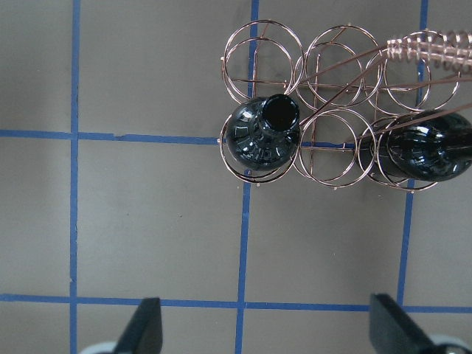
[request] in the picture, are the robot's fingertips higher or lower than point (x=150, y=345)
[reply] higher
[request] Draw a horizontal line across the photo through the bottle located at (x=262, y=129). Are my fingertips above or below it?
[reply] below
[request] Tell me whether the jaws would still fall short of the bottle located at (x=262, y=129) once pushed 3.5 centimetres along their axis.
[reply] yes
